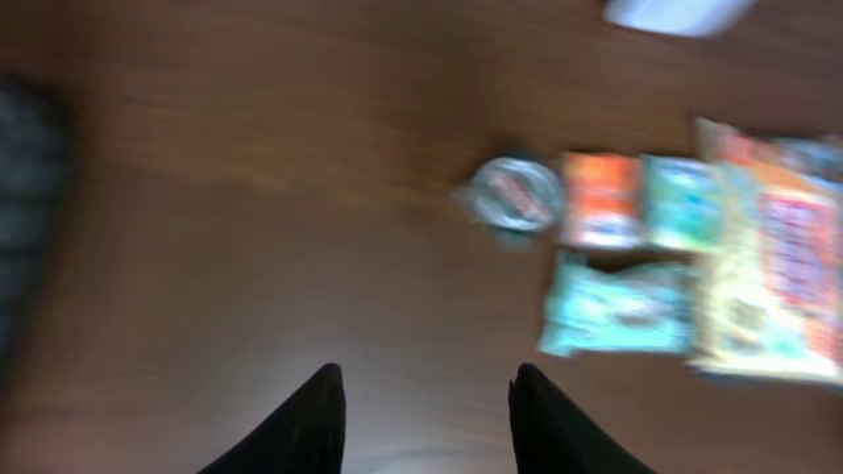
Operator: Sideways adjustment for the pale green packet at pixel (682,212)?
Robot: right by 0.209 m
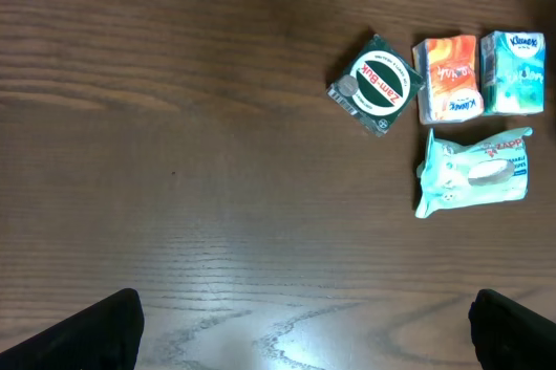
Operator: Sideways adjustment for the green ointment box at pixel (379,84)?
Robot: right by 0.066 m
